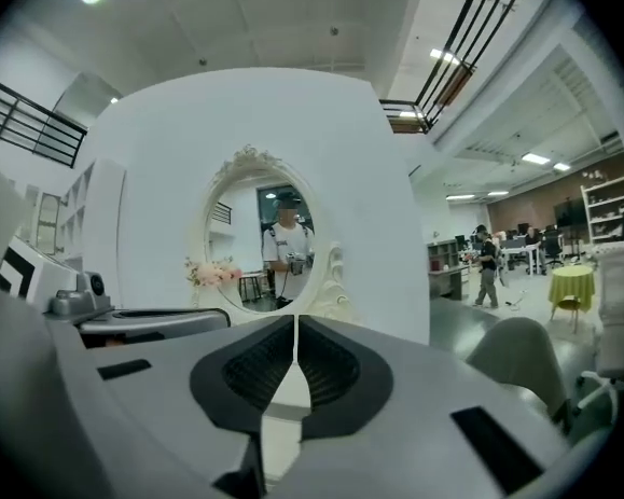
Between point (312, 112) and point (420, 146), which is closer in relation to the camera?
point (312, 112)

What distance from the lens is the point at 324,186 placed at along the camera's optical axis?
1.851 feet

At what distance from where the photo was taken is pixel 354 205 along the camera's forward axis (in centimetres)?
56.7

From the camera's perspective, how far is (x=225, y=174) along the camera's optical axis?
555 millimetres

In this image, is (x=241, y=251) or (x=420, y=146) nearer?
(x=241, y=251)

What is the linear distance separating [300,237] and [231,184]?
37.1 centimetres

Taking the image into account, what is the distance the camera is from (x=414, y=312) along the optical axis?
556 mm

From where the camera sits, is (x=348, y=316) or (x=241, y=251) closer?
(x=348, y=316)

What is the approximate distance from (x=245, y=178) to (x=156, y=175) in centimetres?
49.0

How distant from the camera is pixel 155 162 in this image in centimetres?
55.2

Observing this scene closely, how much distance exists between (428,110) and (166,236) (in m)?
3.737

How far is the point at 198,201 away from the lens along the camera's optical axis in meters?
0.558

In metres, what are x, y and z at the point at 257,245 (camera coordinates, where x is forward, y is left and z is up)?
(0.642, 0.225, 0.016)

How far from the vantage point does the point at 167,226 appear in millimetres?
552

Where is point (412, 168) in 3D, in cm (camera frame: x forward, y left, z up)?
(232.1, -169.5, 131.8)

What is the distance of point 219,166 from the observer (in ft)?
1.837

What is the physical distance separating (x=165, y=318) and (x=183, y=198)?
0.708 metres

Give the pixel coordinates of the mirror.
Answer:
(264,248)
